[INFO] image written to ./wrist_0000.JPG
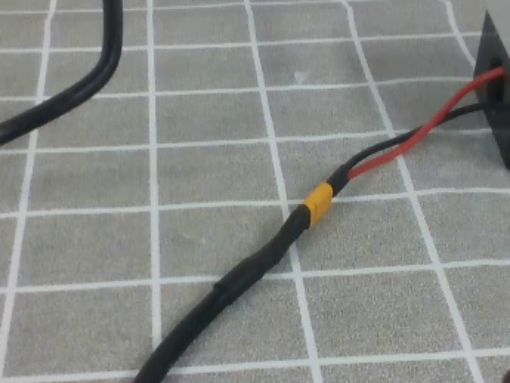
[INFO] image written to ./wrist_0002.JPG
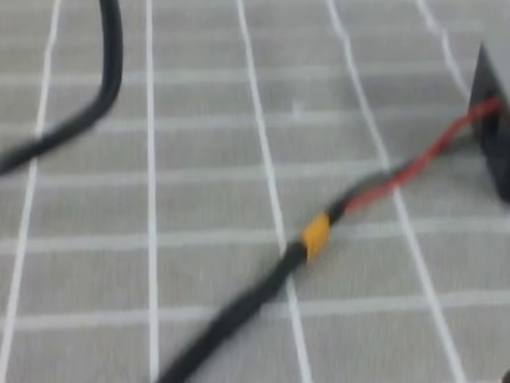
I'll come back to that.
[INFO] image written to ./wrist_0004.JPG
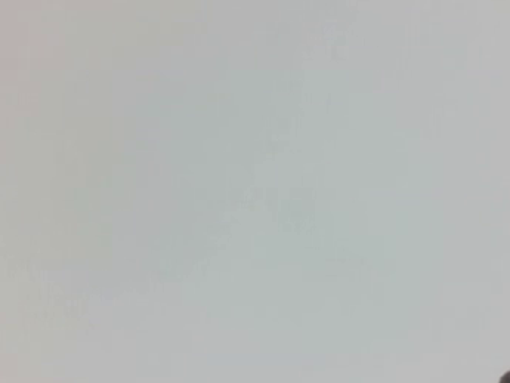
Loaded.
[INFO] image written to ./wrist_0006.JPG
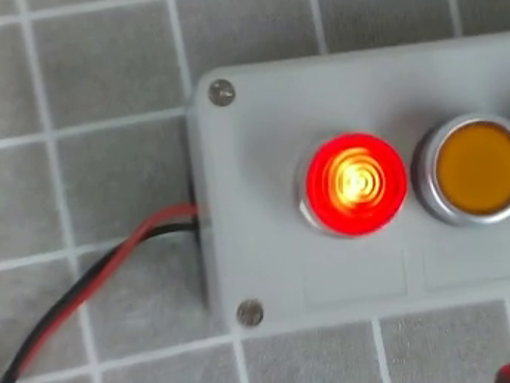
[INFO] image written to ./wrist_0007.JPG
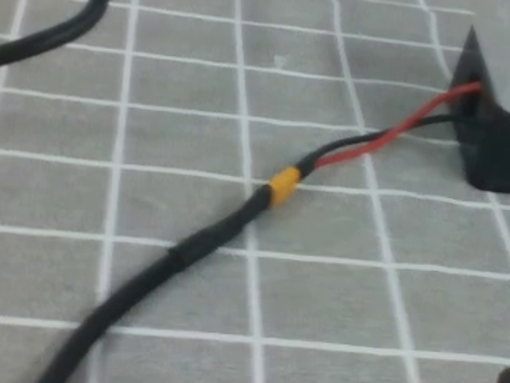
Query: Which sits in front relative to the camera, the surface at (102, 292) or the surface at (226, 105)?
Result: The surface at (102, 292)
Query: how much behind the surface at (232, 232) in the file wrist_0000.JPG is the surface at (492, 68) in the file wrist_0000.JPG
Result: 49 millimetres
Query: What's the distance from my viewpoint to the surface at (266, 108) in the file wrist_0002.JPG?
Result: 405 millimetres
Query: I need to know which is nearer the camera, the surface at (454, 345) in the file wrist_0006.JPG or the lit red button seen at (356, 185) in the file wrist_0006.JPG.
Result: The lit red button seen at (356, 185) in the file wrist_0006.JPG
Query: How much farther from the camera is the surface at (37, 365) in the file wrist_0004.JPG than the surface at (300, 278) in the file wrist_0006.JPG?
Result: 585 millimetres
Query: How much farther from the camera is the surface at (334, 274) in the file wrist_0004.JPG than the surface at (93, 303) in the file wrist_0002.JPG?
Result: 503 millimetres
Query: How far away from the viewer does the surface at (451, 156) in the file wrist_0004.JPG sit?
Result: 782 millimetres
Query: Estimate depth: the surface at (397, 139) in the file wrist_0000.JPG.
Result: 362 millimetres
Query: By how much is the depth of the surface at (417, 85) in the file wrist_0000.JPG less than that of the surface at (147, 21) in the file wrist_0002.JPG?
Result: 71 millimetres
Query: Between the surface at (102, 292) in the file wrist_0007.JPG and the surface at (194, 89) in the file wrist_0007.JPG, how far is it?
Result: 123 millimetres
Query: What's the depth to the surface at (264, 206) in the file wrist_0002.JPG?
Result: 350 millimetres
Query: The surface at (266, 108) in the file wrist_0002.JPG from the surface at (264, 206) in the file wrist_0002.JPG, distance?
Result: 70 millimetres
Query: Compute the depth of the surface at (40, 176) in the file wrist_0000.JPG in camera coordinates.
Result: 345 millimetres
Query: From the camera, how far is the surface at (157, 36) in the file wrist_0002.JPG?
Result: 458 millimetres
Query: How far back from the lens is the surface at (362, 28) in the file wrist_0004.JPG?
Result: 742 millimetres
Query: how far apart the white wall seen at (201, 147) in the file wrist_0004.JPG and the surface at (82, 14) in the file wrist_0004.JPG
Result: 144 millimetres
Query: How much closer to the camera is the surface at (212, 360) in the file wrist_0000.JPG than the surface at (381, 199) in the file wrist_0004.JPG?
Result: 515 millimetres
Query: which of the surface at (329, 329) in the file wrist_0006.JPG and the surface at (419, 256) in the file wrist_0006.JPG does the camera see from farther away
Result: The surface at (329, 329) in the file wrist_0006.JPG
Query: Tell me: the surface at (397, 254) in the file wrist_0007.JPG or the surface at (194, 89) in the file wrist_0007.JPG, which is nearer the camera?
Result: The surface at (397, 254) in the file wrist_0007.JPG
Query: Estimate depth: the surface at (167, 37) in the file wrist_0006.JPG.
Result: 303 millimetres
